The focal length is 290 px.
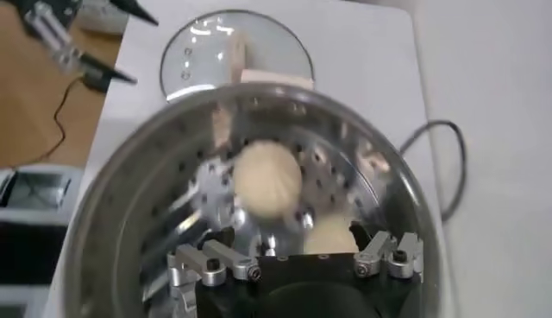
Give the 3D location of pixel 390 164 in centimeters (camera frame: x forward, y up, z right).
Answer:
(26.5, 0.0, 10.4)

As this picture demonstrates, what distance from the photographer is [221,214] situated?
0.997 ft

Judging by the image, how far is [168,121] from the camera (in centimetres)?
26.2

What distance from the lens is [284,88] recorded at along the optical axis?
0.919 feet

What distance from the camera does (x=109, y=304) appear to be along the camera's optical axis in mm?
236

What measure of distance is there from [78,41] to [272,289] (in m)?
1.694

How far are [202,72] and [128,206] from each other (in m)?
0.315

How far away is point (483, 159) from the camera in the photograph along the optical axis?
0.417 m

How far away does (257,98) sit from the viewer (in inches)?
11.32

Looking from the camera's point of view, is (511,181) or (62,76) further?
(62,76)

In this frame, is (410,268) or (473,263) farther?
(473,263)

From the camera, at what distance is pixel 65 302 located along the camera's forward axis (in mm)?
197

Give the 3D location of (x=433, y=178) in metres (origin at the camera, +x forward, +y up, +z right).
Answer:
(0.508, -0.025, 0.279)

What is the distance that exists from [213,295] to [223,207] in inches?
6.91

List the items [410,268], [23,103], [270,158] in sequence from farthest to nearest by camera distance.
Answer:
[23,103] → [270,158] → [410,268]

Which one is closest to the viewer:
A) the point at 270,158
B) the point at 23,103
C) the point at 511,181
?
the point at 270,158

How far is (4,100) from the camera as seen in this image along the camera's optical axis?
1.210 metres

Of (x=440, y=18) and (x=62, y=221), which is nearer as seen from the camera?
(x=440, y=18)

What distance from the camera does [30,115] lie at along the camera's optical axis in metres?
1.203

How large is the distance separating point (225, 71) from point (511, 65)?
17.63 inches

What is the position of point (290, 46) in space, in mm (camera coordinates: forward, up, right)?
(548, 228, 23)

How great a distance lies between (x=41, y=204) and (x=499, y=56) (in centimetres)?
122.6

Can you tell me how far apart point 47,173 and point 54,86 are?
1.869ft
